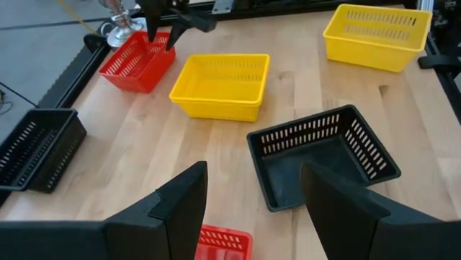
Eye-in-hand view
1. What would you say the width of the red basket @ column 138, row 64 is (cm)?
approximately 16.4 centimetres
2. Which object lies further away from the lens, the red basket @ column 138, row 64 or the yellow basket @ column 375, row 36?
the red basket
